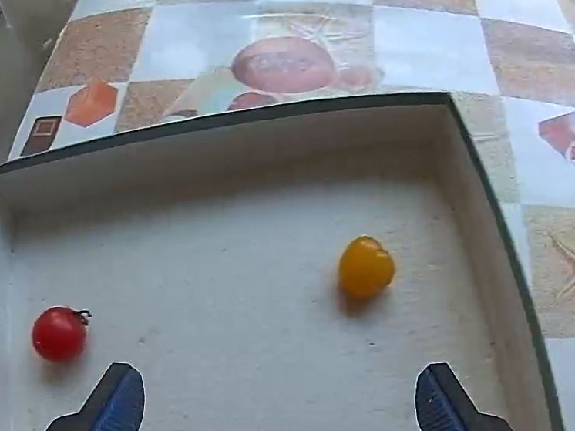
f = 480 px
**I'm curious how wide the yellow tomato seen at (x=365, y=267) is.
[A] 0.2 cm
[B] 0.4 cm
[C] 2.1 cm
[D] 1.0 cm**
C

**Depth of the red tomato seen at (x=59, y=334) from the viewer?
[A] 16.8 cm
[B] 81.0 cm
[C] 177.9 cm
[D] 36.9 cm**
A

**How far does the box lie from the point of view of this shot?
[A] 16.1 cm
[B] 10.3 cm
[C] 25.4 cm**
A

